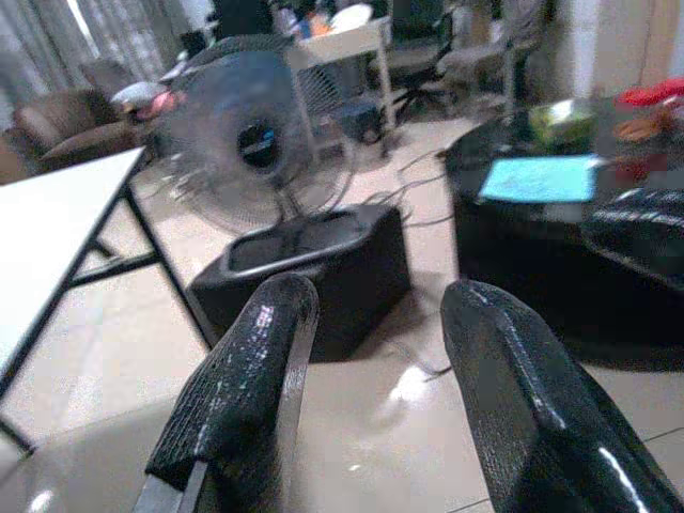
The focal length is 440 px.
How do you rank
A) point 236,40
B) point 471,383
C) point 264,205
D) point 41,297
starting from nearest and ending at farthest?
point 471,383, point 41,297, point 236,40, point 264,205

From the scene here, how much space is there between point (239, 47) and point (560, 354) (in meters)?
0.93

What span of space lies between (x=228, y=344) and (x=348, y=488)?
0.89 meters

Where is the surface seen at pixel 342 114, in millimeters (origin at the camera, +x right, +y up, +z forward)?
(-6, 311, 956)

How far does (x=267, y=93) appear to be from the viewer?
34.74 inches

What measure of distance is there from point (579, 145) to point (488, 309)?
107.2 cm

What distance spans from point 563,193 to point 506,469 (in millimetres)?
883

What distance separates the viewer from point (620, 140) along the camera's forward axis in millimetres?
971

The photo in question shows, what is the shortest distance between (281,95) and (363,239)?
362mm

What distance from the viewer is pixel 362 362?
3.500ft

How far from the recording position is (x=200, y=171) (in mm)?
912

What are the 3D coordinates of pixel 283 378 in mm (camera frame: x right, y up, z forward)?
(-9, -18, 65)

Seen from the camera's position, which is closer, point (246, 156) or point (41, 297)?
point (41, 297)

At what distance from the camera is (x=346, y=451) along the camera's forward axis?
89.6 cm

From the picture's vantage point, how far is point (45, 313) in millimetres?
405

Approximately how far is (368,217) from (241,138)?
365 mm

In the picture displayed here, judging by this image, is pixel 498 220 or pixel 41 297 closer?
pixel 41 297

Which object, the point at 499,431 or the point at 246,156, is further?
the point at 246,156

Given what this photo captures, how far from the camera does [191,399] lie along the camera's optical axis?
0.06 m

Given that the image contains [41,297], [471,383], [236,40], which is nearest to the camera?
[471,383]

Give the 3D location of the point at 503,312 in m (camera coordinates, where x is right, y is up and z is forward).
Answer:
(0.028, -0.010, 0.076)

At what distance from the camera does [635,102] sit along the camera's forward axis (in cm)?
93.1

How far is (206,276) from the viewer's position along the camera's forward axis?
1.01 metres
